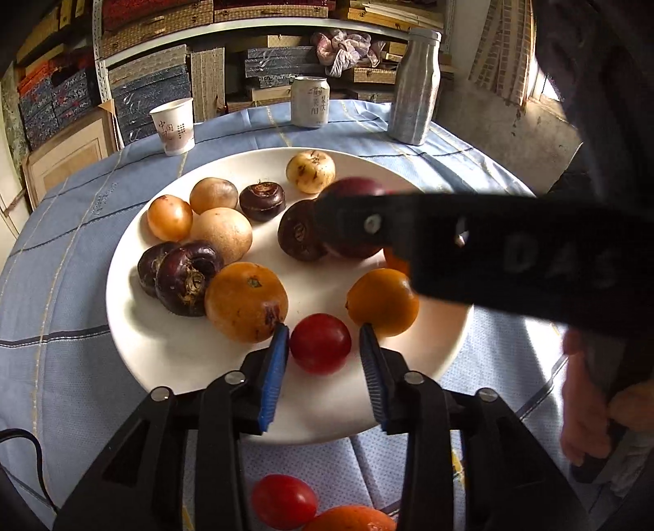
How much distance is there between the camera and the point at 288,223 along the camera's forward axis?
0.162m

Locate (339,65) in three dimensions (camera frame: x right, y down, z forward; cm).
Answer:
(7.2, -94.3, 88.3)

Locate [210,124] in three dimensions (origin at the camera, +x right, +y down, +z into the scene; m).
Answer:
(-0.217, -0.280, 0.391)

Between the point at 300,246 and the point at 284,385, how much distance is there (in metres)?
0.087

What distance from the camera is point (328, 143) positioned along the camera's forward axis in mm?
339

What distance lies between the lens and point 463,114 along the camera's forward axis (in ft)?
3.857

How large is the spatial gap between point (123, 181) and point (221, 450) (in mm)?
400

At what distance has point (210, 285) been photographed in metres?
0.117

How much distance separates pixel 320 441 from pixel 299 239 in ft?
0.389

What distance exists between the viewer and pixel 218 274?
122 mm

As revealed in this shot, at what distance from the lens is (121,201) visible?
0.237 m

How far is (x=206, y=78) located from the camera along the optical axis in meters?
0.817

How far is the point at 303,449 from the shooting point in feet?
0.349

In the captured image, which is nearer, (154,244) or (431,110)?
(154,244)

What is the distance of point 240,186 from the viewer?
0.744 feet

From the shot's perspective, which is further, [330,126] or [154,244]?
[330,126]

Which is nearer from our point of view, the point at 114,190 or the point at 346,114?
the point at 114,190

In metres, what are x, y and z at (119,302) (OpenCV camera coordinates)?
(-0.124, 0.020, 0.115)

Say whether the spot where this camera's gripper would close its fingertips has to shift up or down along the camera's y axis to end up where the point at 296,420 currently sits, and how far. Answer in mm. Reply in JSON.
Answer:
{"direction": "down", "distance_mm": 28}

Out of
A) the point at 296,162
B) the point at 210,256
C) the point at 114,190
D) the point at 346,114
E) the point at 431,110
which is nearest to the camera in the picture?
the point at 210,256

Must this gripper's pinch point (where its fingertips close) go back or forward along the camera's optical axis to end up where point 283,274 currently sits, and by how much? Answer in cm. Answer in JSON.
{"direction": "forward", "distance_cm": 4.0}

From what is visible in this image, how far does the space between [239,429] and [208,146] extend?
0.398 m

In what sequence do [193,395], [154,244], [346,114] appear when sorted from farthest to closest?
[346,114] → [154,244] → [193,395]

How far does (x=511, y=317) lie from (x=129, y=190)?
44.9cm

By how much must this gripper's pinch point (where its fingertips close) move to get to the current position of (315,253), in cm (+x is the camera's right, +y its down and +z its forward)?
(-0.5, -4.5, 3.4)

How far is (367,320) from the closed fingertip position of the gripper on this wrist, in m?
0.025

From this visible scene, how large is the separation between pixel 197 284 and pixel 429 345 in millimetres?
131
